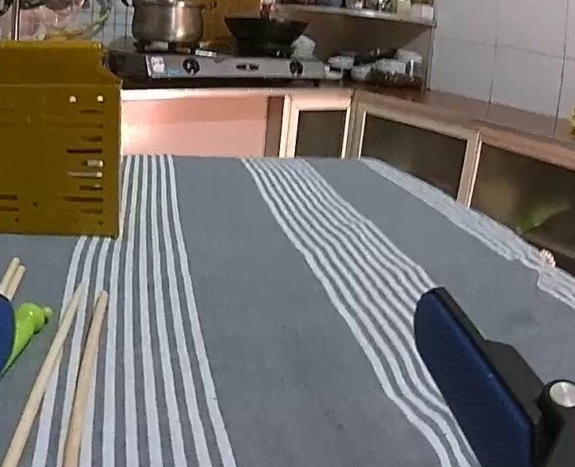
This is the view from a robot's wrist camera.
distance camera the point at (35, 156)
I need it in centimeters.
That's 34.8 centimeters.
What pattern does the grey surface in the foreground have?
It has groups of thin white stripes running along it.
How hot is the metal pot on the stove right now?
I can't tell the pot's temperature from a photo.
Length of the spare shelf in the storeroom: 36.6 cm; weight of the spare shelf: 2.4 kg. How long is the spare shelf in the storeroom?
36.6 cm
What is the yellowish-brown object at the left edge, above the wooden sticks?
It looks like a plastic crate or basket, only partly in view.
